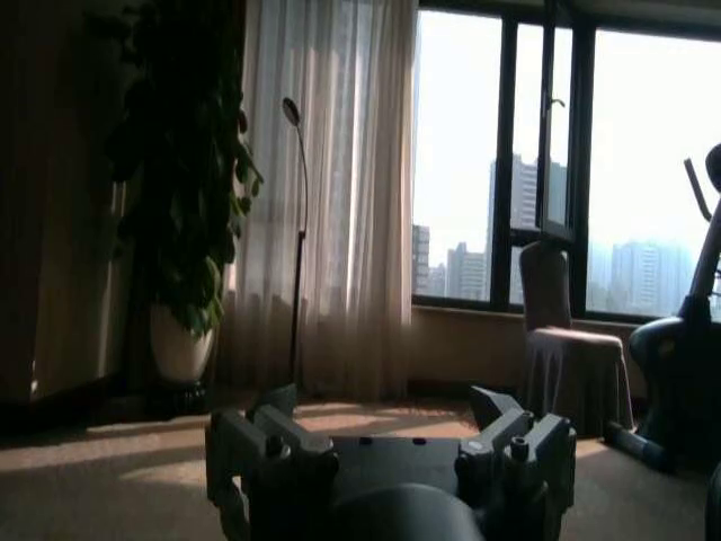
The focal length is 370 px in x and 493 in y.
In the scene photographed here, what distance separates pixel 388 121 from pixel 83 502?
219.9cm

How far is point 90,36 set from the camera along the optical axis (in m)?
1.725

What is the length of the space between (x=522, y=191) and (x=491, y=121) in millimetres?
469

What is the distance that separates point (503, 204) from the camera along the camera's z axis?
9.160 ft

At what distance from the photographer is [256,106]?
8.264 ft

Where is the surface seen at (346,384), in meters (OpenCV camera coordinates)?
(-0.113, 0.547, 2.438)

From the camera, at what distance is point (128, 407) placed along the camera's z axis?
6.007ft

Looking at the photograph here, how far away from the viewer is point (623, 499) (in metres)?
1.374

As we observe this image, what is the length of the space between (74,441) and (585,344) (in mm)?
2520

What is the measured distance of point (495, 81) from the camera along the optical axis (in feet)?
9.285

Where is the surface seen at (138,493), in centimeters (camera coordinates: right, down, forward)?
(-71.3, 51.7, 115.2)

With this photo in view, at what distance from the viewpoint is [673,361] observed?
5.860 ft

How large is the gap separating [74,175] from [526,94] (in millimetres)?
2947

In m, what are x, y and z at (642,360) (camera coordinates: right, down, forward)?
(1.412, 0.320, 1.824)

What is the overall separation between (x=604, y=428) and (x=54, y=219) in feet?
9.304

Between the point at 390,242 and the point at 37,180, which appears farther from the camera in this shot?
the point at 390,242

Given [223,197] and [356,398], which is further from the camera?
[356,398]

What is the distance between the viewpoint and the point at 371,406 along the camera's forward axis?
88.74 inches

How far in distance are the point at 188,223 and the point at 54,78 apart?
67.9 centimetres

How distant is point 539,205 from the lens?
8.371 ft
